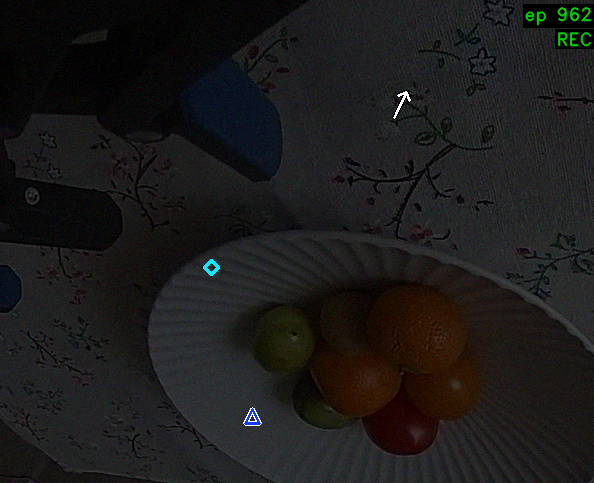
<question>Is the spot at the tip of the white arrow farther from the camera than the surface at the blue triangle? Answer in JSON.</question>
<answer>{"estimate": false}</answer>
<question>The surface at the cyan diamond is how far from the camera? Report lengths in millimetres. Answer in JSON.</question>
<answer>{"estimate_mm": 244}</answer>
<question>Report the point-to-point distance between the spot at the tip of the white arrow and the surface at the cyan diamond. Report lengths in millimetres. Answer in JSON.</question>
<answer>{"estimate_mm": 92}</answer>
